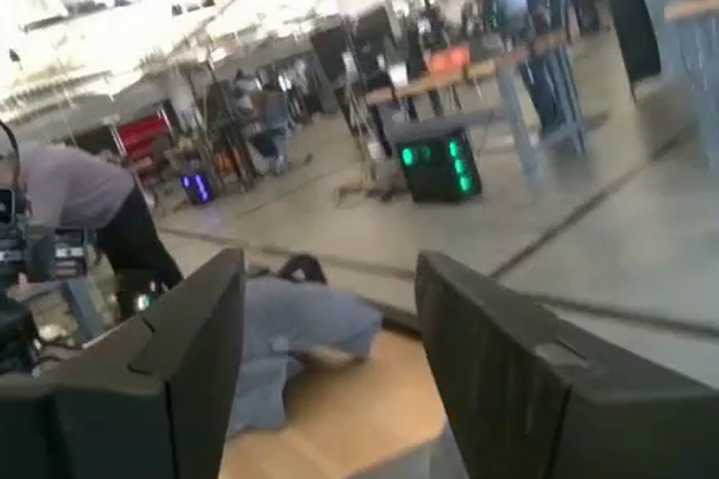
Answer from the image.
**whats the distance gripper tips -> the far-centre grey hat at (305, 327)**
approximately 40.6 centimetres

